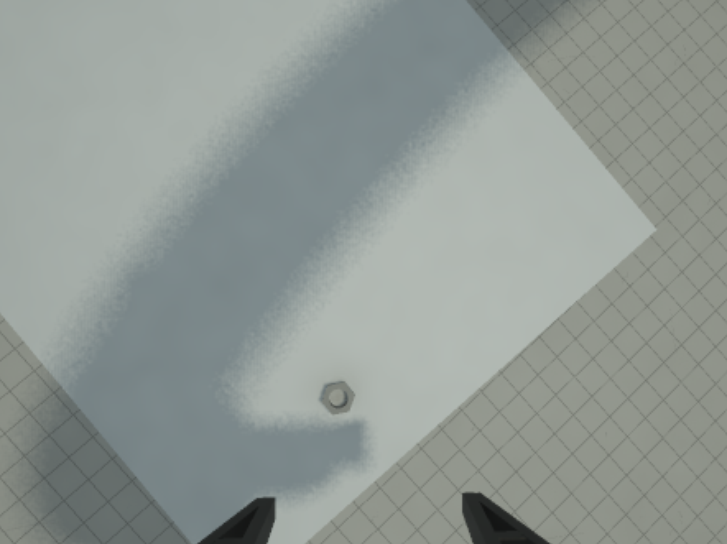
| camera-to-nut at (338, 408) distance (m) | 0.25 |
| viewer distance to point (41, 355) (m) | 0.25 |
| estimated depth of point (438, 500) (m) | 0.25 |
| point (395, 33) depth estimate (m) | 0.27 |
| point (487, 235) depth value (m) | 0.26 |
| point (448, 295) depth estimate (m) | 0.26 |
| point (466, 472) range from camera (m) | 0.25 |
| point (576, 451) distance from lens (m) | 0.26 |
